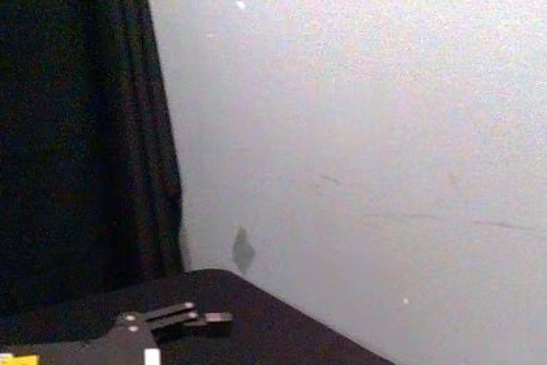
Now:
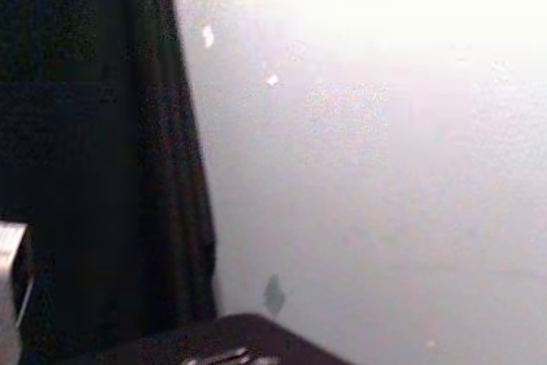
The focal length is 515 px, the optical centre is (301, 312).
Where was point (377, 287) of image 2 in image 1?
[350, 240]
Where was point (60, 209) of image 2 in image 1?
[7, 149]
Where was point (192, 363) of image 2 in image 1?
[130, 317]
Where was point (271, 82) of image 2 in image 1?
[238, 7]
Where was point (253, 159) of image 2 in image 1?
[219, 98]
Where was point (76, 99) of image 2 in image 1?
[20, 24]
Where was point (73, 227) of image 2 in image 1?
[22, 170]
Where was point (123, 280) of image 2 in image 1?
[80, 231]
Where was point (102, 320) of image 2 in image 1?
[58, 273]
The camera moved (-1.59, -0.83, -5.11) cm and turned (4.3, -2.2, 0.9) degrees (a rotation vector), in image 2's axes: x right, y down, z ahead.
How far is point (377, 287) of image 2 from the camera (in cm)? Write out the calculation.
In image 1: (350, 240)
Lens distortion: small
Without the rotation = (350, 240) rotated by (-4.3, 2.2, -0.9) degrees = (369, 278)
Disparity in y = 278 − 287 = -9 px, too small to triangulate
Depth ≈ 62.9 cm
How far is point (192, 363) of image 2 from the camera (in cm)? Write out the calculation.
In image 1: (130, 317)
Lens distortion: small
Without the rotation = (130, 317) rotated by (-4.3, 2.2, -0.9) degrees = (152, 358)
Disparity in x = 152 − 192 = -40 px
Pixels from centre = 152 − 301 = -149 px
Depth = (focal length × move right − pixels from centre × move ahead) / disparity = (515 × (-1.59) − (-149) × (-5.11)) / (-40) = (-818.85 − 761.39) / (-40) = -1580.24 / (-40) = 39.5 cm
